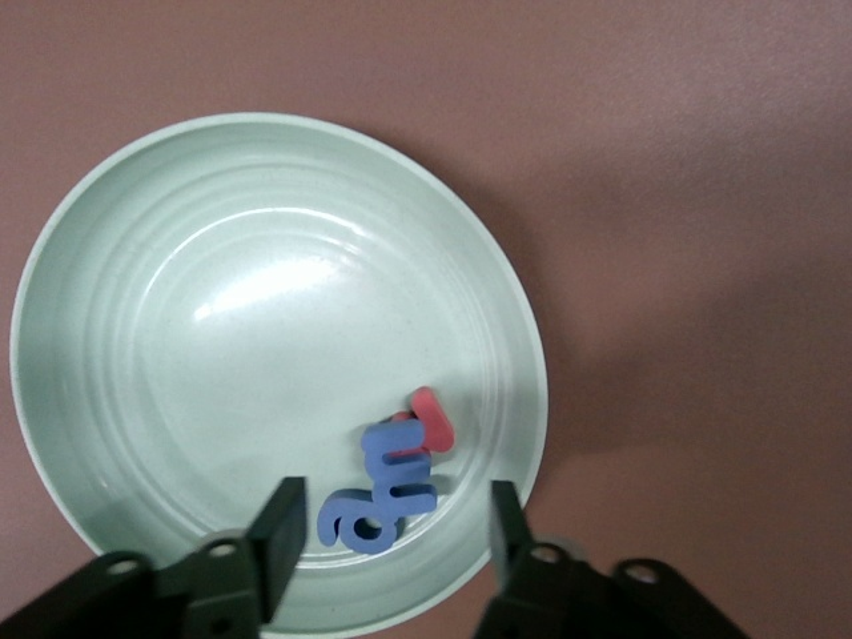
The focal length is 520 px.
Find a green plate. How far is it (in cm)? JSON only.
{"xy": [160, 240], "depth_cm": 19.8}
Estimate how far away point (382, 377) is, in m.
0.204
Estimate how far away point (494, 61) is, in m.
0.183
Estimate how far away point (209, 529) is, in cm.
22.4
